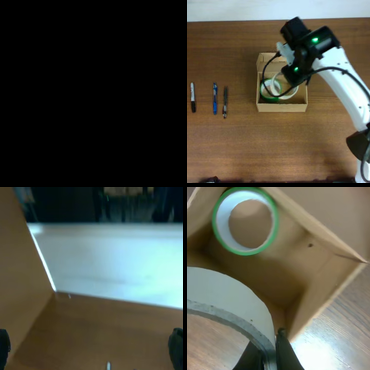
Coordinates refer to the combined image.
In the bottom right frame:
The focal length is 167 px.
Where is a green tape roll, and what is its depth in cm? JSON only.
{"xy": [221, 220], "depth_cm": 23.9}
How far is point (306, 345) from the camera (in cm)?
32.1
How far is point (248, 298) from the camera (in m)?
0.084
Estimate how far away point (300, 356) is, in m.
0.328
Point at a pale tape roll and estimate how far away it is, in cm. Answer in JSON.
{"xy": [195, 294], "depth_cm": 6.4}
